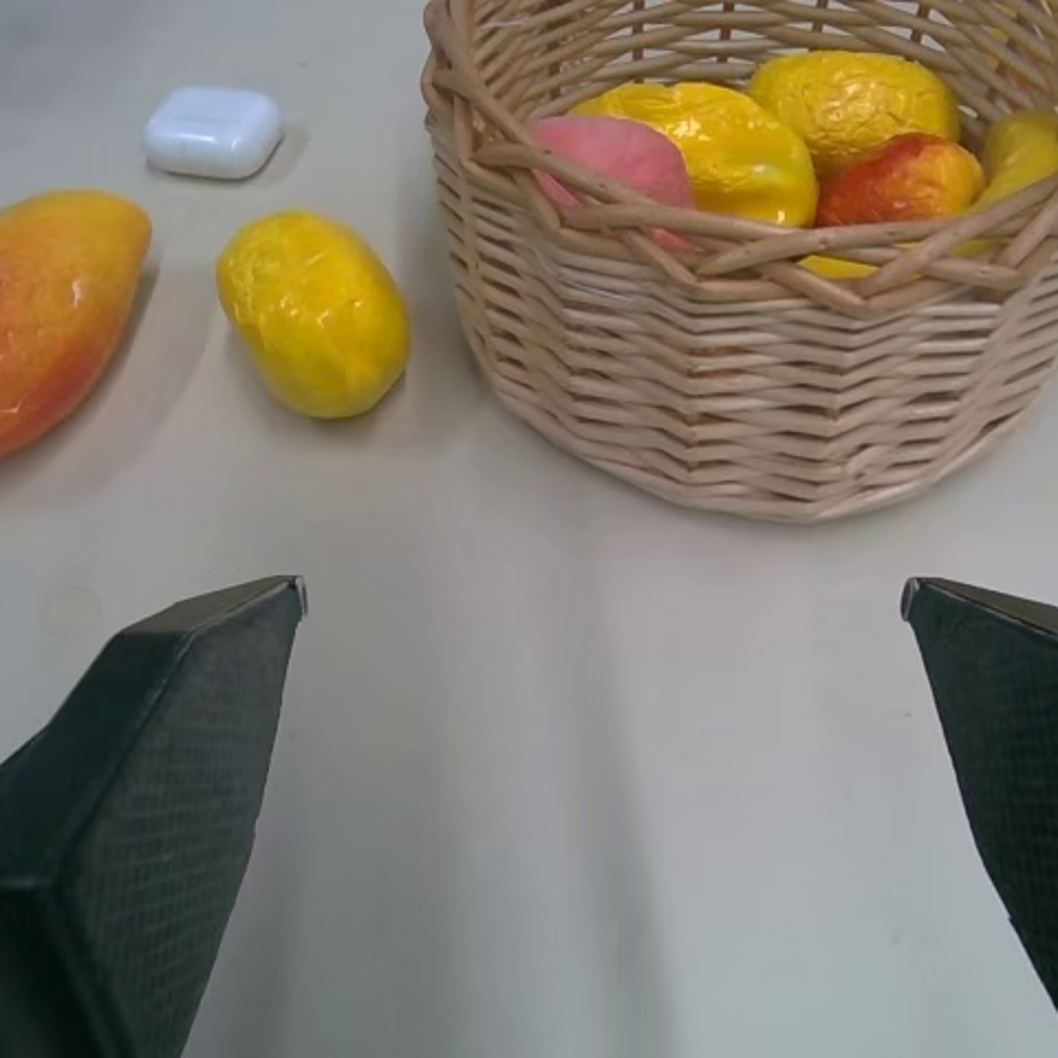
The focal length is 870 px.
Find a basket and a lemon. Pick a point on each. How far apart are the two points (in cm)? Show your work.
Basket: at (743, 384), depth: about 19.7 cm
Lemon: at (318, 307), depth: about 24.6 cm
Offset in the image plane: about 11.4 cm
Depth offset = 24.6 - 19.7 = 4.9 cm
Total distance = sqrt(offset in the image plane^2 + depth offset^2) = sqrt(11.4^2 + 4.9^2) = 12.4 cm
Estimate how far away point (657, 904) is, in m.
0.194
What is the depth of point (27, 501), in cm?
26.4
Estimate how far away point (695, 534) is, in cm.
24.8
